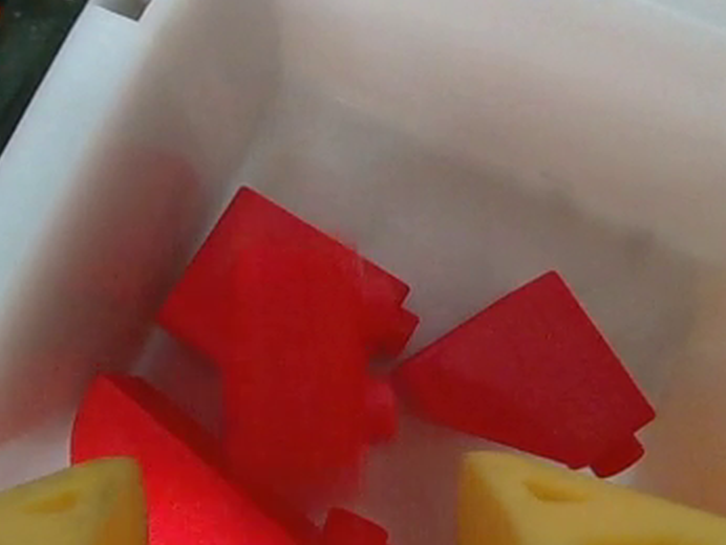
* **deeper of the point at (112, 474) and the point at (649, 275):** The point at (649, 275)
* **nearer item, the point at (334, 458) vs the point at (645, 376):** The point at (334, 458)
* **viewer distance to the point at (420, 286):** 173 mm
* **measured depth of the point at (49, 162):** 96 mm
